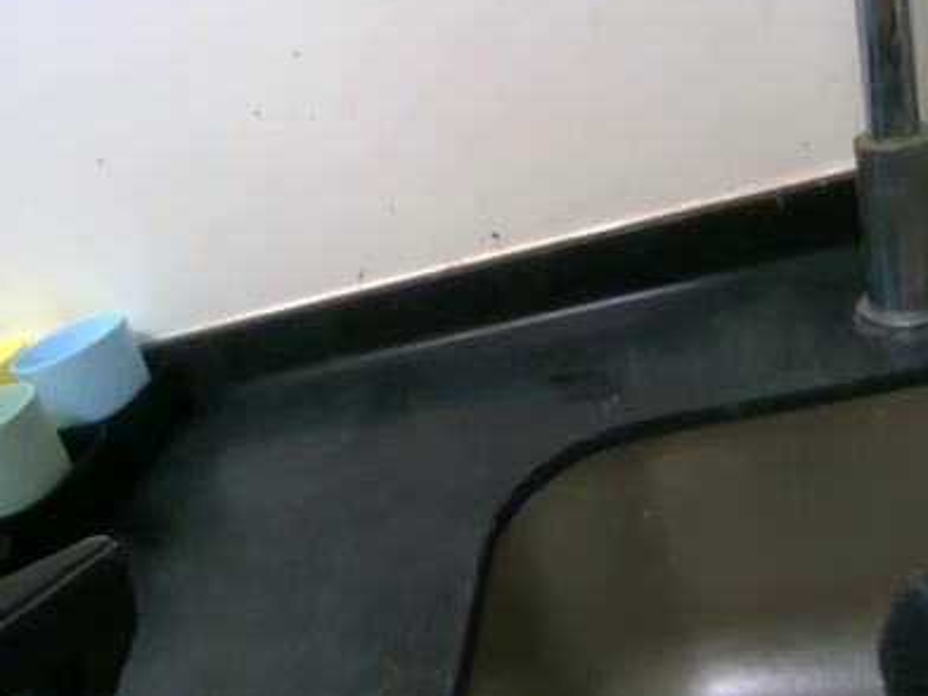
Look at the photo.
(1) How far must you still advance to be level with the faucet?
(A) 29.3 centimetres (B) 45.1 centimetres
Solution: A
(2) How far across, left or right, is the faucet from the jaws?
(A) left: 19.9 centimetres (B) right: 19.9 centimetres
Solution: B
